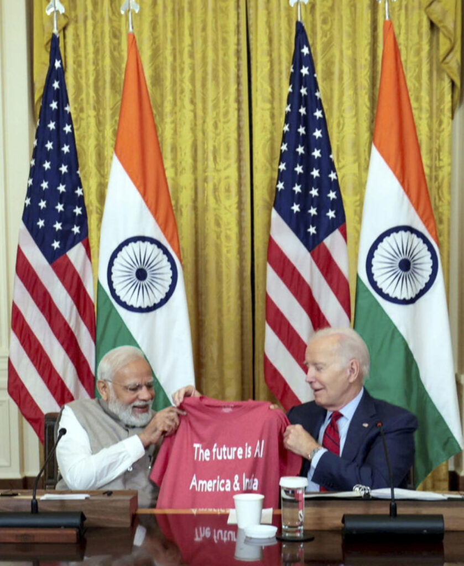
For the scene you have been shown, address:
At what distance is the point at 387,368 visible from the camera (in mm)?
4199

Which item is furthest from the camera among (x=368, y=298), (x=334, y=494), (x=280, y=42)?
(x=280, y=42)

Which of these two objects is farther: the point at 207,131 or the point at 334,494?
the point at 207,131

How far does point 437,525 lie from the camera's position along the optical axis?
2.25 metres

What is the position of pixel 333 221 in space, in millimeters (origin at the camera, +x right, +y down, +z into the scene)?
(545, -330, 4496)

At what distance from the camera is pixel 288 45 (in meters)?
5.25

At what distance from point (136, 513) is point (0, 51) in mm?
3732

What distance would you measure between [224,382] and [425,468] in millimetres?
1541

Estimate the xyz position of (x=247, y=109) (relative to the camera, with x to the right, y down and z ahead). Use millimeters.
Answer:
(98, -1099, 5324)

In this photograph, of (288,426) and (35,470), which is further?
(35,470)

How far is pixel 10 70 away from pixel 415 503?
13.2 ft

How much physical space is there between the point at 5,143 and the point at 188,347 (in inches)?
78.9

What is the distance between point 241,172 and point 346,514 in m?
3.37

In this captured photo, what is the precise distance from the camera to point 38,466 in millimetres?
5395

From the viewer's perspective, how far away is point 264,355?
4742 millimetres

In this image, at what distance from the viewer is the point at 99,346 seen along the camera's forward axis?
14.2ft

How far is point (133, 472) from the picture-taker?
3.23 m

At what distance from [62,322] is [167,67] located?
70.7 inches

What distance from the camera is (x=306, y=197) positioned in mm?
4547

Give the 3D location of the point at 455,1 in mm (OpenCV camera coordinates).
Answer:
(1364, -1720, 5125)

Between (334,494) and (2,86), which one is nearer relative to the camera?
(334,494)

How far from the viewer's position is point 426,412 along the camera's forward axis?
419cm

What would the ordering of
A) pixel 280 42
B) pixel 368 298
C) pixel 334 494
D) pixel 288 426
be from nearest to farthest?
pixel 334 494
pixel 288 426
pixel 368 298
pixel 280 42
